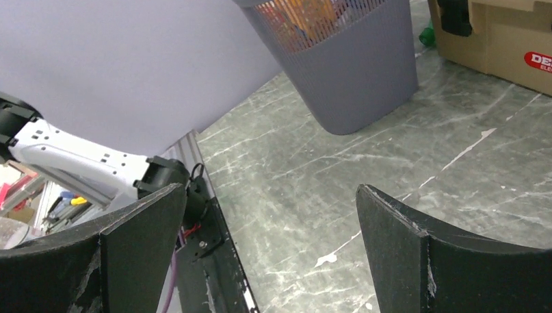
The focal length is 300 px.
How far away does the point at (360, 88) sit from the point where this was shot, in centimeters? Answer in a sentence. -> The point at (360, 88) sits 47.3 cm from the camera.
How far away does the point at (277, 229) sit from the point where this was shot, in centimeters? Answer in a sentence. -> The point at (277, 229) sits 49.5 cm from the camera.
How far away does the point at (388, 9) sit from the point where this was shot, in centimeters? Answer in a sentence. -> The point at (388, 9) sits 39.7 cm from the camera.
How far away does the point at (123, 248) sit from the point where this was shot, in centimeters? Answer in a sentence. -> The point at (123, 248) sits 9.4 cm from the camera.
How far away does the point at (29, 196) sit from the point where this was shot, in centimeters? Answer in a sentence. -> The point at (29, 196) sits 111.6 cm from the camera.
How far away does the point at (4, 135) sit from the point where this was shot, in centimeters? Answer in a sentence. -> The point at (4, 135) sits 44.4 cm from the camera.
